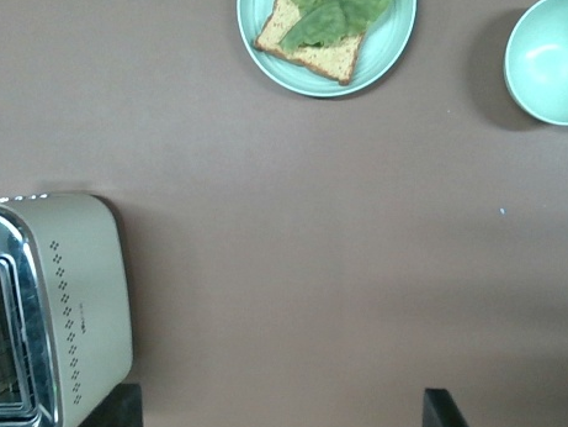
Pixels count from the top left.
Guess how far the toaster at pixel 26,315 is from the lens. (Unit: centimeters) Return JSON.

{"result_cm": 45.1}

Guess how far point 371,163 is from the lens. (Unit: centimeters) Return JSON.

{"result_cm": 56.9}

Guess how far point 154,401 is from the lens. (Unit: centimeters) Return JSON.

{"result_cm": 63.7}

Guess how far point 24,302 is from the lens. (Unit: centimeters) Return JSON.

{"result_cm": 45.0}

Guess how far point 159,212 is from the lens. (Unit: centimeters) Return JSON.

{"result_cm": 61.0}

